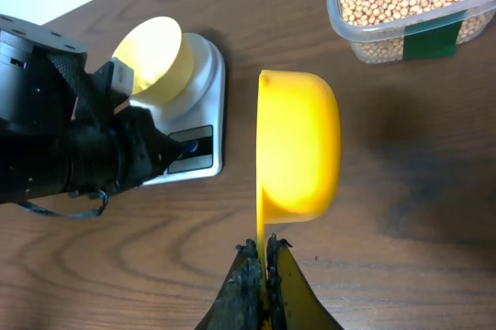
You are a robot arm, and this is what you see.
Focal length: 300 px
Sideways, where's the green label near (433,42) compared to the fingertips?
right 0.169 metres

What lateral correction lines the TCP up with the bright yellow scoop near (299,147)?
right 0.015 metres

What is the forward (approach-axis) distance from the jaw tips to the green label near (433,42)?
approx. 0.235 metres

Camera distance of the bright yellow scoop near (299,147)?
approx. 0.098 metres

Teleop check: in the wrist view, should I jog up or down to line up with the green label near (433,42), and how far?
up 0.059 metres

